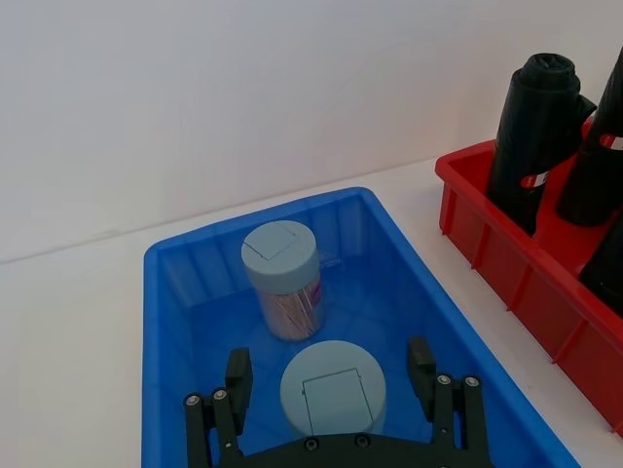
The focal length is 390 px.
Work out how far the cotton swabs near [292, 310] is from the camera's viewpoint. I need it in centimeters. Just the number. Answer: 24.4
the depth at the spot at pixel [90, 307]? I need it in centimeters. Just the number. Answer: 32.4
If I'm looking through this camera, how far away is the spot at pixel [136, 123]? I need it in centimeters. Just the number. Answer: 32.9
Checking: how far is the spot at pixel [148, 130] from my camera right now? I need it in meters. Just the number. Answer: 0.335
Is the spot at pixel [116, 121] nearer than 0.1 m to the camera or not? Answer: no
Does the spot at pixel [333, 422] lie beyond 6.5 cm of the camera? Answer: yes
